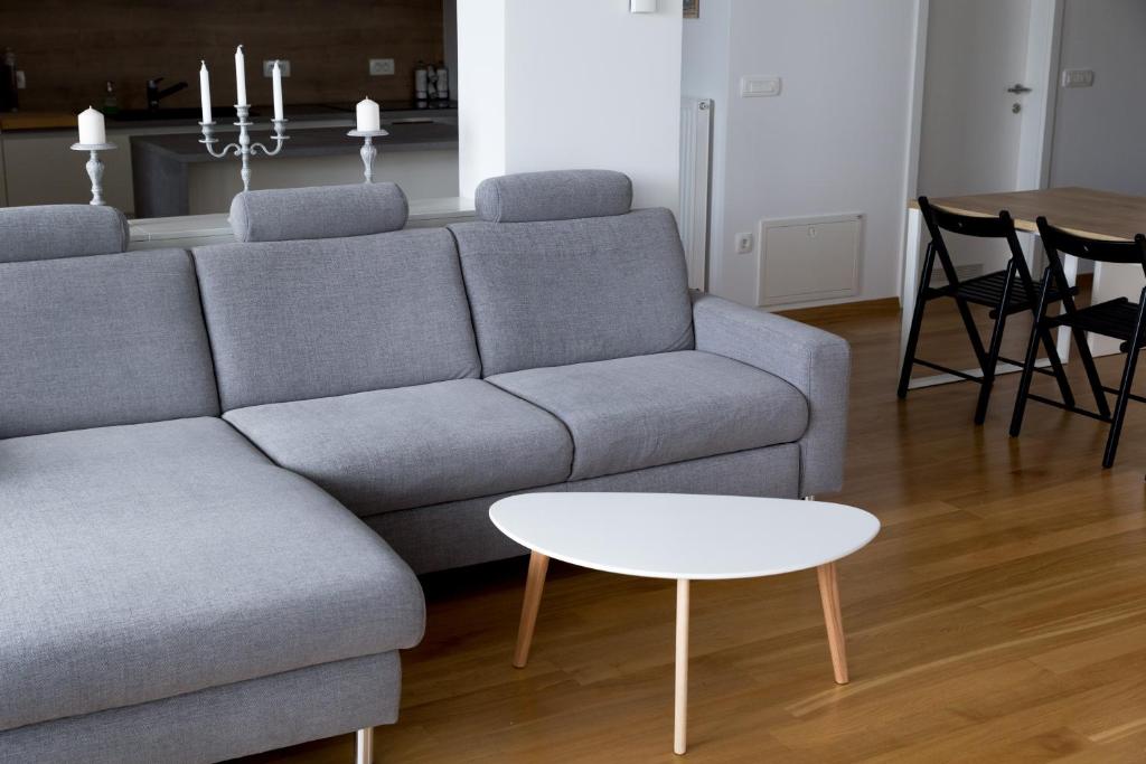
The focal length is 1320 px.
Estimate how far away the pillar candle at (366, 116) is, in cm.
371.7
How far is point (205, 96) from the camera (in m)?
3.54
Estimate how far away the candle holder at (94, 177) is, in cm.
343.9
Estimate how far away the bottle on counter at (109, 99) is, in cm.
678.1
